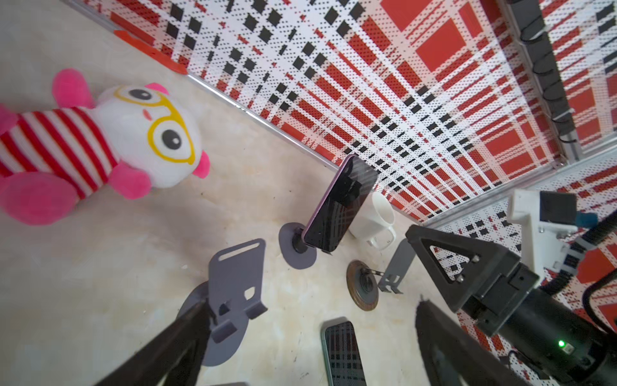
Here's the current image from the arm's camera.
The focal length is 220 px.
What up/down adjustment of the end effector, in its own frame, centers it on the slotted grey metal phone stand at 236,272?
In the gripper's frame, the vertical correction needed to align with the slotted grey metal phone stand at 236,272 is 0.071m down.
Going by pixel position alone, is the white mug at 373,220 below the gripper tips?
No.
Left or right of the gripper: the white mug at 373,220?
To bring the tool in line with the white mug at 373,220, nudge it right.
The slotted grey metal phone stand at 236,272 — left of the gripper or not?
Yes
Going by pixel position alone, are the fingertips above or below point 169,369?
In the image, the fingertips are above point 169,369.
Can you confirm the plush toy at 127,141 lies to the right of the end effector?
No
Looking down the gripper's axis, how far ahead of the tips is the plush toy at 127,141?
The forward distance from the fingertips along the tool axis to the plush toy at 127,141 is 0.166m.
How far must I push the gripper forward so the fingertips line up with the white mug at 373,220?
The remaining forward travel before the fingers are even with the white mug at 373,220 is 0.335m.
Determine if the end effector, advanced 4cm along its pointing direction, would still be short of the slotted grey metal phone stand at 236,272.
Yes
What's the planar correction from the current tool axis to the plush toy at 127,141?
To center the plush toy at 127,141 on the tool axis, the gripper moves 0.192m left and 0.029m up.
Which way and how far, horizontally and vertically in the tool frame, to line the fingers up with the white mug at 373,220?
To center the white mug at 373,220 on the tool axis, the gripper moves 0.138m right and 0.179m down.
